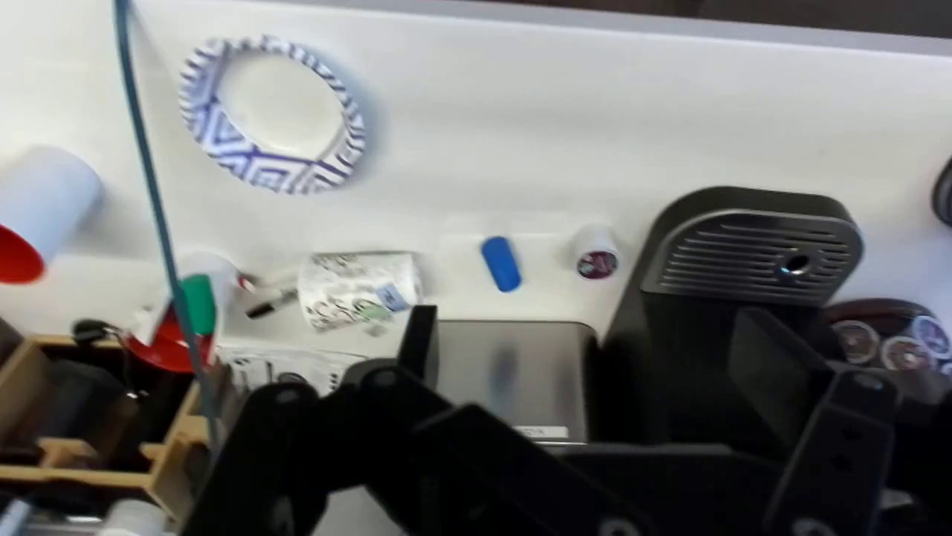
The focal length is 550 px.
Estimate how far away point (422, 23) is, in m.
0.425
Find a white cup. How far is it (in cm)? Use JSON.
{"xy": [359, 289], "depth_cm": 56.0}
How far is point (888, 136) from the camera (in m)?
0.474
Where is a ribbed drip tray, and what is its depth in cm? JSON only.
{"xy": [735, 253], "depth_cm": 52.9}
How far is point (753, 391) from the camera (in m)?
0.146
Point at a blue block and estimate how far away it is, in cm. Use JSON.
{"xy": [501, 264], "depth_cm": 57.4}
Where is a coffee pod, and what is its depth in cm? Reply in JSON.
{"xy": [596, 251], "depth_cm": 53.1}
